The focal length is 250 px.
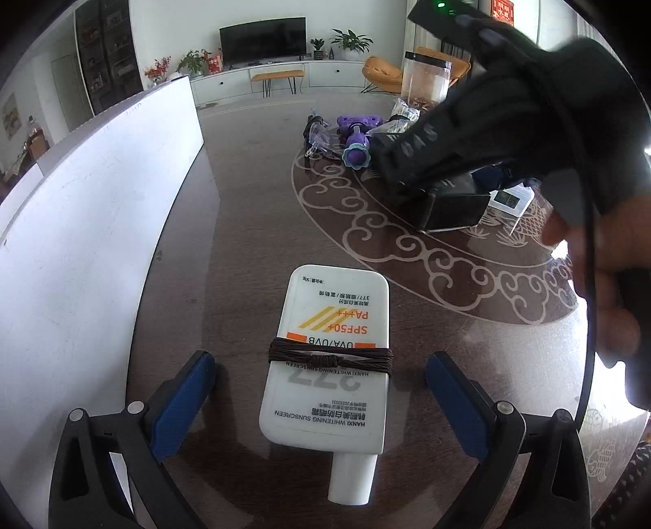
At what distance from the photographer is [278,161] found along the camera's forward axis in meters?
0.221

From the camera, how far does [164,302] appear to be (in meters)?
0.132

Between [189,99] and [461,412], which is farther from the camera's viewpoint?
[189,99]

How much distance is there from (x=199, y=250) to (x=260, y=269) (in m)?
0.050

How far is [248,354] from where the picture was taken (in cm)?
11.6

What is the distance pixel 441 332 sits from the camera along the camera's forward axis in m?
0.121

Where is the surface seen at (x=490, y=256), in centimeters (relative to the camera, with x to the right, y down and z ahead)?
(12.6, -1.9, 15.1)

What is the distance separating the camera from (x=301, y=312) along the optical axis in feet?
0.355

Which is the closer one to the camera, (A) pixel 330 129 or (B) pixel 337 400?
(B) pixel 337 400

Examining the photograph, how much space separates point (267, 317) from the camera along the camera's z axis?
127 mm

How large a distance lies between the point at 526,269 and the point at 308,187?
0.188 metres

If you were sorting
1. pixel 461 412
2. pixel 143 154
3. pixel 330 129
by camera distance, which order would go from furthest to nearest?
pixel 330 129 > pixel 143 154 > pixel 461 412

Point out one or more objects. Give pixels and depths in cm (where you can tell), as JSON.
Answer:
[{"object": "tall clear jar", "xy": [425, 81]}, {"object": "brown cord", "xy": [329, 357]}, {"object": "box", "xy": [455, 207], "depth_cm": 14.3}, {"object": "white sunscreen tube", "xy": [329, 310], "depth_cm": 10.9}, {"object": "dark table", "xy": [244, 228], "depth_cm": 16.6}, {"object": "white board", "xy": [81, 244]}]

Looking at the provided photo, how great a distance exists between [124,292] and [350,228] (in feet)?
0.490

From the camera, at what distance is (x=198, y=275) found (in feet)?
0.470

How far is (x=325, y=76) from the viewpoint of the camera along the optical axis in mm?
1932

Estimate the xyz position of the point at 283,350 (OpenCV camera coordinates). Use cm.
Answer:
(-1.4, 2.7, 9.6)

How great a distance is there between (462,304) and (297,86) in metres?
2.737
